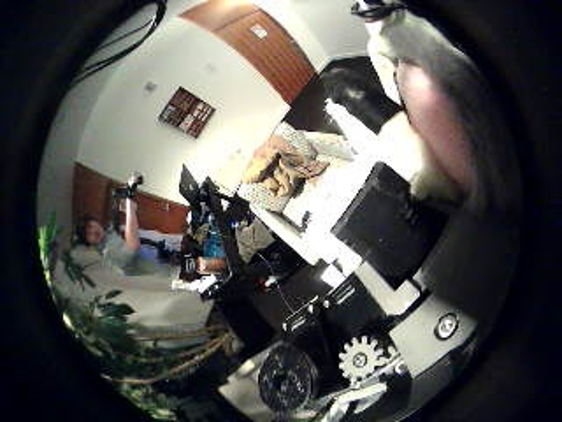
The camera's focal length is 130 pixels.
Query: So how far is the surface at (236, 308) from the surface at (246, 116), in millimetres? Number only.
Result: 2817
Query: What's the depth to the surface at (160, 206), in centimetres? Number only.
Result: 158.8
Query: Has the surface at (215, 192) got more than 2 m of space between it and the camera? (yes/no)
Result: no
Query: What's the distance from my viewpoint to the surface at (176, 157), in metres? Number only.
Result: 1.610
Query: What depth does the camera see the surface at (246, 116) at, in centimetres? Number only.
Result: 198.9
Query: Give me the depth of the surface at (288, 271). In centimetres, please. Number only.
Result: 107.2
